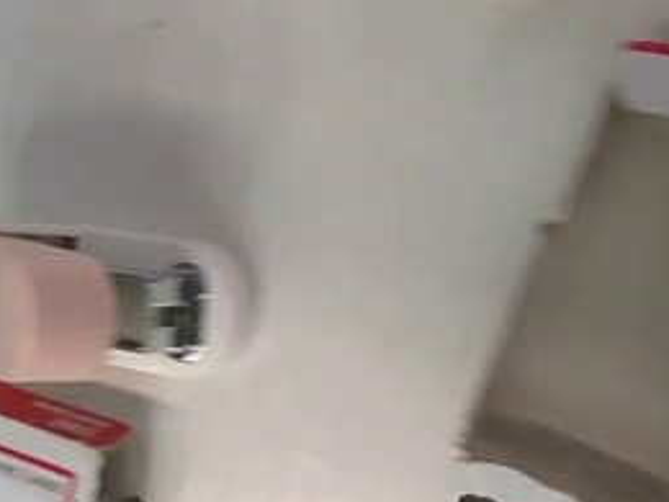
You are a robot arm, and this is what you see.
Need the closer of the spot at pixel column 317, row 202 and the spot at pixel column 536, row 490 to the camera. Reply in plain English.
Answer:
The nearer one is the spot at pixel column 536, row 490.
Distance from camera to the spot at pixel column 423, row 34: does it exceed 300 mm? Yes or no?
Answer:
No
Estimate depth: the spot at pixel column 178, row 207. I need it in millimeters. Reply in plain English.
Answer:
About 224 mm from the camera.
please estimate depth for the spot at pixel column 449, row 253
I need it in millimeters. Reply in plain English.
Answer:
It's 199 mm away.
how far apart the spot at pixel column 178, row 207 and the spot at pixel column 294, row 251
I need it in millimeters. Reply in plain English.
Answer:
I'd say 28 mm.
